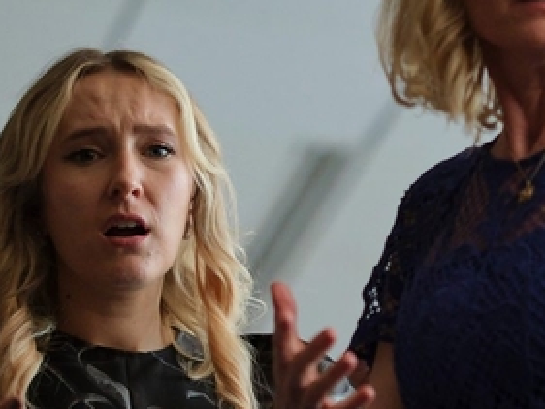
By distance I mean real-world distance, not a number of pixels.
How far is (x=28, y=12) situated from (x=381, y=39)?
22.8ft

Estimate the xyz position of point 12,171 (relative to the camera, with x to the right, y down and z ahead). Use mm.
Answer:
(-291, -37, 5432)

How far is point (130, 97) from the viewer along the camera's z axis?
5410mm

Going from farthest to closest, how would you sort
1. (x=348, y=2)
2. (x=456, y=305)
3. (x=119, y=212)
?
(x=348, y=2) → (x=119, y=212) → (x=456, y=305)

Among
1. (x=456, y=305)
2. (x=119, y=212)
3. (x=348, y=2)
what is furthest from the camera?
(x=348, y=2)

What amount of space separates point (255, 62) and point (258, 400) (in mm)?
6648

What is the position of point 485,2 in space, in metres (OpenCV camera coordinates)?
(0.19, -0.18, 4.39)

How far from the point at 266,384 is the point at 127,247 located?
30 cm

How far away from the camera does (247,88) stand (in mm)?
12229

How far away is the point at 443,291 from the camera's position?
4142 millimetres

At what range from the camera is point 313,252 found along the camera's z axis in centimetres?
1402

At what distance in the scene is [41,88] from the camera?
5.50 metres

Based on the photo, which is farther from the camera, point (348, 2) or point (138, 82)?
point (348, 2)

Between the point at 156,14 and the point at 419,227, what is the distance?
282 inches

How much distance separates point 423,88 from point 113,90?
0.89m

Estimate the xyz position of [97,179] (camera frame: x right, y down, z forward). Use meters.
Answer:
(-0.19, -0.03, 5.32)

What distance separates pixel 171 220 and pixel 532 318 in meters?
1.40

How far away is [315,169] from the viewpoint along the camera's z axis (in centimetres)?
1310

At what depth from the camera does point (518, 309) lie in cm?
398

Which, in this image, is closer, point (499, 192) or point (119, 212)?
point (499, 192)

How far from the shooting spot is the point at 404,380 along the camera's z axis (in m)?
4.21

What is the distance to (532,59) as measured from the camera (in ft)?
14.3

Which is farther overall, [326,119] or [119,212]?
[326,119]
